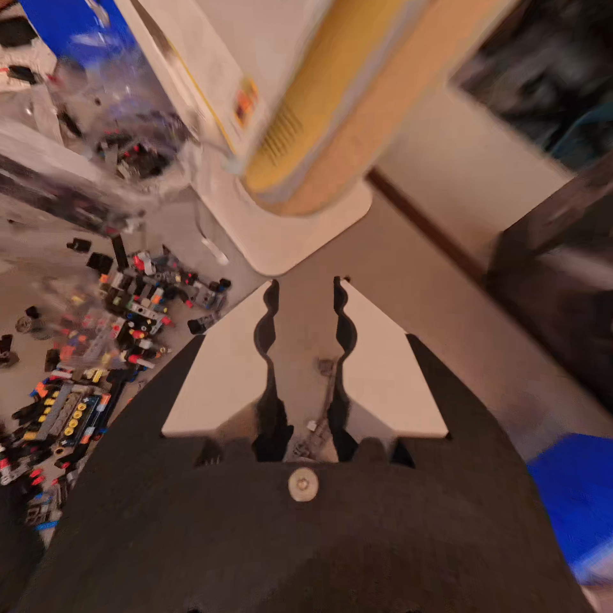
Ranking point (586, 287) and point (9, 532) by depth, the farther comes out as point (9, 532).
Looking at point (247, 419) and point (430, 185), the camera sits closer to point (247, 419).
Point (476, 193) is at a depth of three hundred three millimetres.
